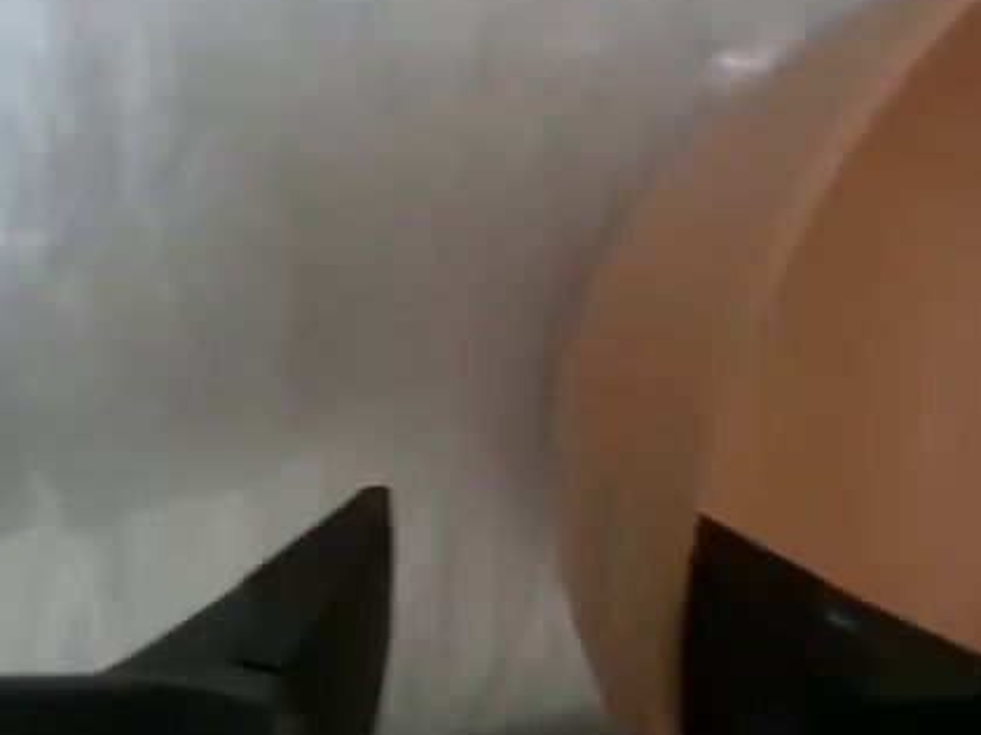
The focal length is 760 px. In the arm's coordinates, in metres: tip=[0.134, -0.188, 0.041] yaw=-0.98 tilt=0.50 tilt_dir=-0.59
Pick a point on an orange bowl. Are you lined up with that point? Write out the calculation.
Orange bowl: at (923, 317)
Going straight down, the gripper lands at: (409, 473)
Offset right in the picture ≈ 0.110 m
Offset up in the picture ≈ 0.026 m
Picture right, in the arm's axes = (cos(yaw), sin(yaw)) = (cos(-0.98), sin(-0.98)) = (0.557, -0.830)
Picture up, in the arm's axes = (-sin(yaw), cos(yaw)) = (0.830, 0.557)
Move = offset right * picture right + offset up * picture up = 0.110 * (0.557, -0.830) + 0.026 * (0.830, 0.557) = (0.083, -0.077) m
Target = tip + move = (0.134, -0.188) + (0.083, -0.077) = (0.217, -0.265) m
Length of the move = sqrt(0.083^2 + (-0.077)^2) = 0.113 m
Lined up (within 0.02 m)? 0.113 >= 0.02, so no
